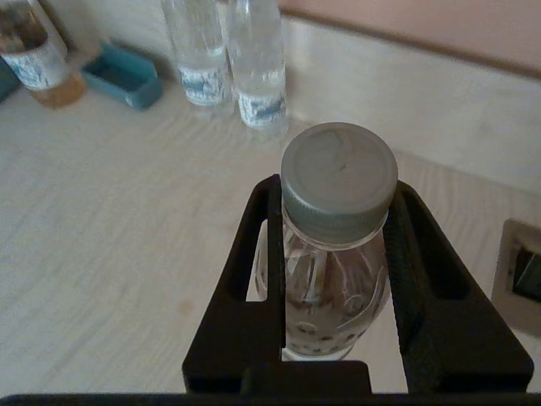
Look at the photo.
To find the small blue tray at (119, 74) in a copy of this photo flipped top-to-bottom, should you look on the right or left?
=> left
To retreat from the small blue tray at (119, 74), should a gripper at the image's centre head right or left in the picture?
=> right
